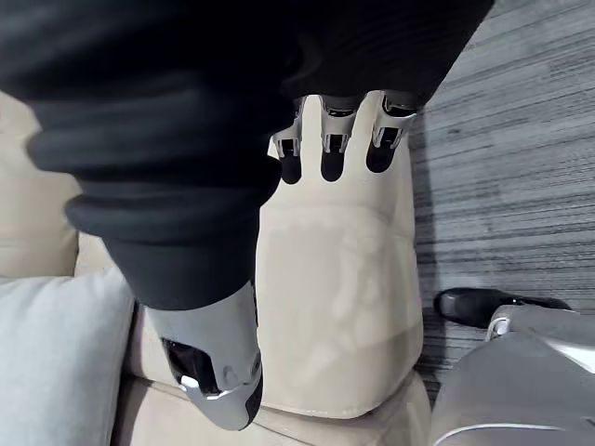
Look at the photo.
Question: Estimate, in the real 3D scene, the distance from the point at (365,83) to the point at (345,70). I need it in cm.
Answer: 0.9 cm

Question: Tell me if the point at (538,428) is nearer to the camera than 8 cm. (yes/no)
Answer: no

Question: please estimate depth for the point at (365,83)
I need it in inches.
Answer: 2.8 in

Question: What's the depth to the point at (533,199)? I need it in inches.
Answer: 19.9 in

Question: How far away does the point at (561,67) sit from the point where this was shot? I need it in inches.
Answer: 20.2 in

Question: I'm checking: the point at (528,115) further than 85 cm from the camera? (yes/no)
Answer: no

